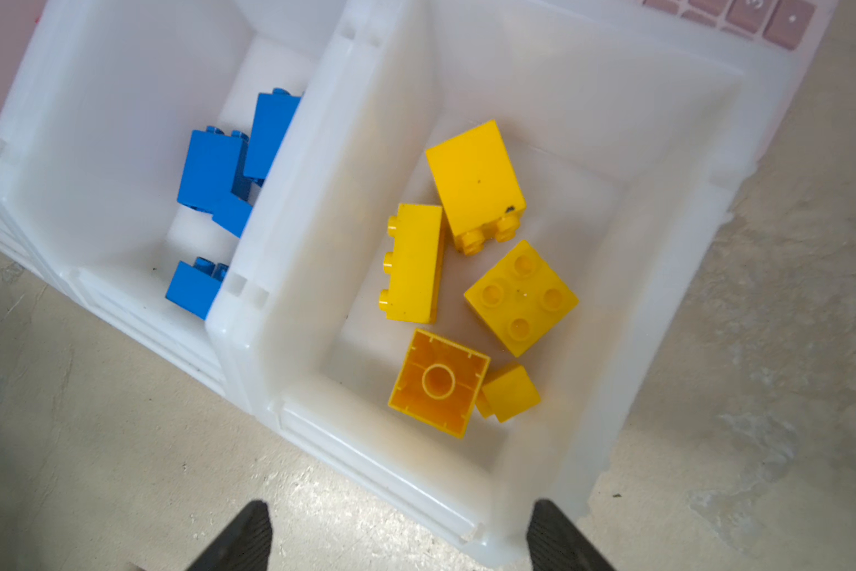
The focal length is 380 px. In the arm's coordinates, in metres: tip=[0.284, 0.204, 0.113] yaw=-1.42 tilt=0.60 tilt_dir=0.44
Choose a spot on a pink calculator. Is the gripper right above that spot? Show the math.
Pink calculator: pixel (780, 17)
Where the gripper would land: (426, 458)
Gap right in the picture ≈ 0.153 m
Gap up in the picture ≈ 0.173 m
Picture right, in the arm's axes = (cos(yaw), sin(yaw)) = (cos(-1.42), sin(-1.42)) = (0.150, -0.989)
Picture up, in the arm's axes = (-sin(yaw), cos(yaw)) = (0.989, 0.150)
Move = gap right × picture right + gap up × picture up = 0.153 × (0.150, -0.989) + 0.173 × (0.989, 0.150) = (0.194, -0.125) m
New position = tip + move = (0.284, 0.204) + (0.194, -0.125) = (0.478, 0.079) m
Length of the move = √(0.194² + (-0.125)²) = 0.231 m
Lined up (within 0.02 m)? 0.231 ≥ 0.02, so no
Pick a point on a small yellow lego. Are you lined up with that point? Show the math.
Small yellow lego: pixel (522, 299)
Where the gripper would land: (426, 458)
Gap right in the picture ≈ 0.041 m
Gap up in the picture ≈ 0.061 m
Picture right, in the arm's axes = (cos(yaw), sin(yaw)) = (cos(-1.42), sin(-1.42)) = (0.150, -0.989)
Picture up, in the arm's axes = (-sin(yaw), cos(yaw)) = (0.989, 0.150)
Move = gap right × picture right + gap up × picture up = 0.041 × (0.150, -0.989) + 0.061 × (0.989, 0.150) = (0.066, -0.031) m
New position = tip + move = (0.284, 0.204) + (0.066, -0.031) = (0.350, 0.173) m
Length of the move = √(0.066² + (-0.031)²) = 0.073 m
Lined up (within 0.02 m)? 0.073 ≥ 0.02, so no
